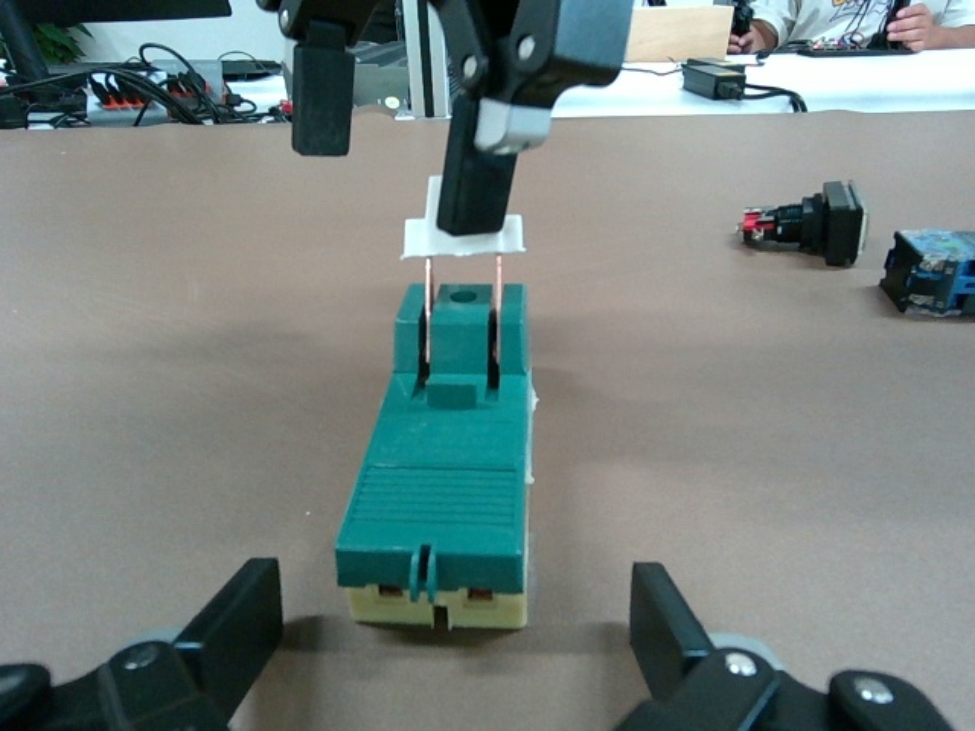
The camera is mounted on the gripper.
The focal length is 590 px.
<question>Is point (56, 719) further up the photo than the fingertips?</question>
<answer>no</answer>
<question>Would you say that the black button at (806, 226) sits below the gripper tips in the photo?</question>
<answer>no</answer>
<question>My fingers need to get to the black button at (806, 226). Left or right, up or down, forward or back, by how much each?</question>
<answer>187 millimetres right, 129 millimetres up and 178 millimetres forward</answer>
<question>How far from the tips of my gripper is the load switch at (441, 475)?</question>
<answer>38 millimetres</answer>
